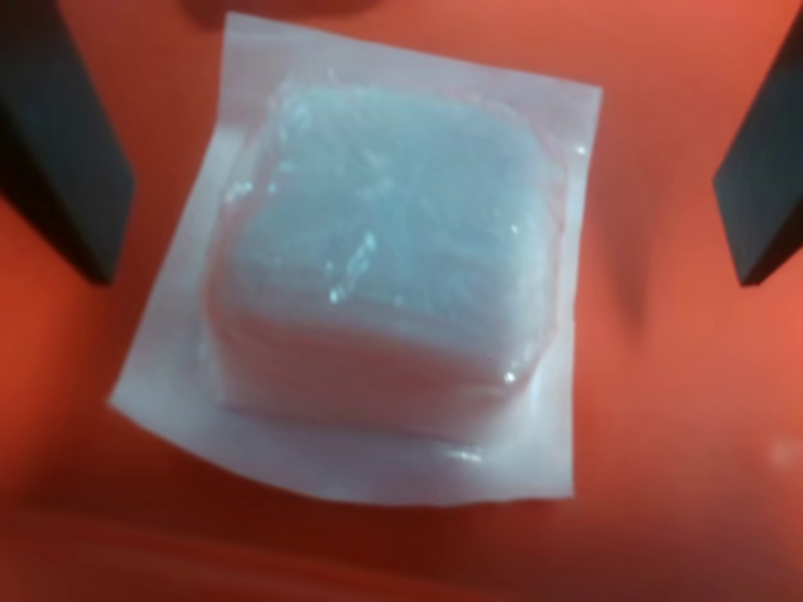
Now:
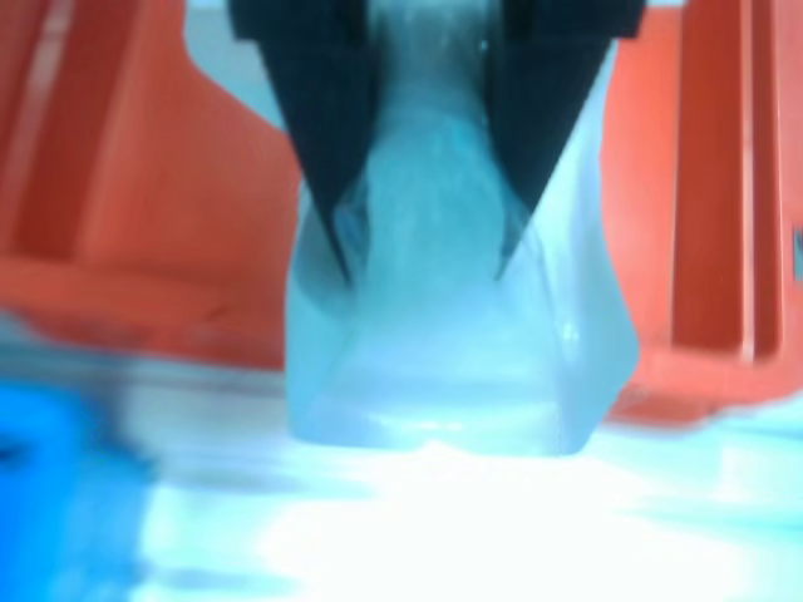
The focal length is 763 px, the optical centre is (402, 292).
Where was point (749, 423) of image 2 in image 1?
out of view
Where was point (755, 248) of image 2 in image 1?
out of view
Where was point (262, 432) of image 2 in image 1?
out of view
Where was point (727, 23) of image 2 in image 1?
out of view
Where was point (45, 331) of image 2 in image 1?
out of view
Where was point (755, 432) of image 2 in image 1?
out of view
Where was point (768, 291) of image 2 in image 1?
out of view
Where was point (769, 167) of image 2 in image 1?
out of view
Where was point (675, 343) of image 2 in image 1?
out of view
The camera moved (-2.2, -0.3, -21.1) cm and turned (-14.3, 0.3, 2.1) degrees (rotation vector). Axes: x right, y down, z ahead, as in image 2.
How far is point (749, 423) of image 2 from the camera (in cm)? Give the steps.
Match in image 1: out of view, so can't triangulate
Estimated depth ≈ 32.6 cm
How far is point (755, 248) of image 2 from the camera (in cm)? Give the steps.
Match in image 1: out of view, so can't triangulate
Estimated depth ≈ 28.9 cm
